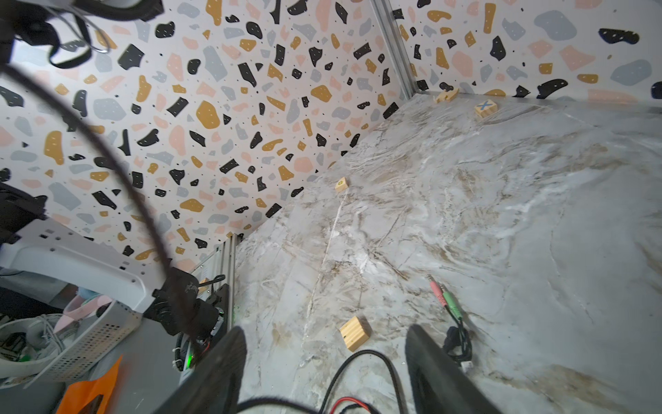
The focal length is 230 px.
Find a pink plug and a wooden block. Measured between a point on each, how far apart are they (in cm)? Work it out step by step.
Pink plug: at (433, 283), depth ≈ 30.5 cm
Wooden block: at (352, 331), depth ≈ 31.8 cm
Difference across the image ≈ 12.3 cm
Depth difference = 31.8 − 30.5 = 1.3 cm
Distance = √(difference across the image² + depth difference²) = √(12.3² + 1.3²) = 12.4 cm
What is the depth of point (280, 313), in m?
0.433
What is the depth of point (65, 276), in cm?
33.8
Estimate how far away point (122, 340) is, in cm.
70.9
